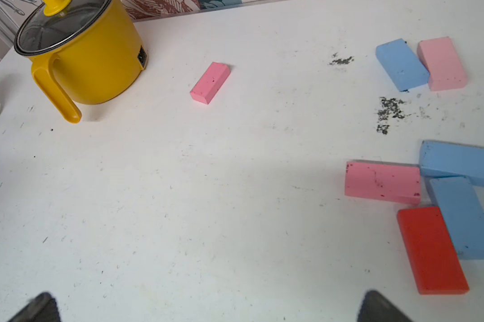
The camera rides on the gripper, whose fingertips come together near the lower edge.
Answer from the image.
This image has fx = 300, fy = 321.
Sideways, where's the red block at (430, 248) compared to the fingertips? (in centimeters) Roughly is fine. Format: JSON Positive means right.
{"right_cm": 17}
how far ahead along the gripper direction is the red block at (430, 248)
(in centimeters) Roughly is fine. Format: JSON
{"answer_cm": 12}
